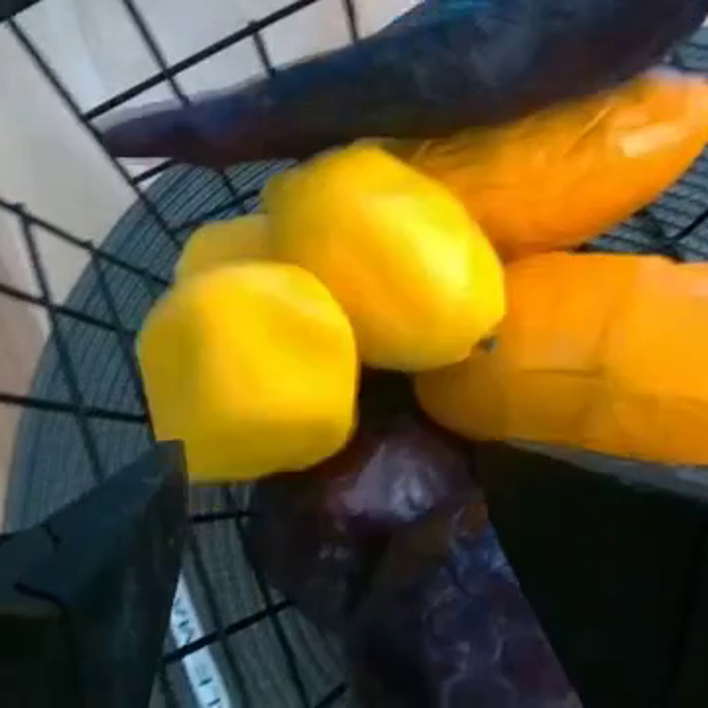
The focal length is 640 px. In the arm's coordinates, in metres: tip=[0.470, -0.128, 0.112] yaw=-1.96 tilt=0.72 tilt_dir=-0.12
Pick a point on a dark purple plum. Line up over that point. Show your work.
Dark purple plum: pixel (376, 522)
Where the gripper would land: (371, 497)
Error right in the picture ~ 0.001 m
Error up in the picture ~ -0.006 m
Picture right, in the arm's axes = (cos(yaw), sin(yaw)) = (cos(-1.96), sin(-1.96)) = (-0.379, -0.925)
Picture up, in the arm's axes = (-sin(yaw), cos(yaw)) = (0.925, -0.379)
Move = error right * picture right + error up * picture up = 0.001 * (-0.379, -0.925) + (-0.006) * (0.925, -0.379) = (-0.006, 0.001) m
Target = tip + move = (0.470, -0.128) + (-0.006, 0.001) = (0.464, -0.127) m
Length of the move = sqrt((-0.006)**2 + 0.001**2) = 0.006 m
Lined up already (within 0.02 m)? 0.006 < 0.02, so yes
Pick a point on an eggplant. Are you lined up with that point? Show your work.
Eggplant: pixel (427, 71)
Where the gripper would land: (371, 497)
Error right in the picture ~ 0.021 m
Error up in the picture ~ 0.096 m
Picture right, in the arm's axes = (cos(yaw), sin(yaw)) = (cos(-1.96), sin(-1.96)) = (-0.379, -0.925)
Picture up, in the arm's axes = (-sin(yaw), cos(yaw)) = (0.925, -0.379)
Move = error right * picture right + error up * picture up = 0.021 * (-0.379, -0.925) + 0.096 * (0.925, -0.379) = (0.081, -0.056) m
Target = tip + move = (0.470, -0.128) + (0.081, -0.056) = (0.551, -0.184) m
Length of the move = sqrt(0.081**2 + (-0.056)**2) = 0.098 m
Lined up (within 0.02 m)? 0.098 >= 0.02, so no
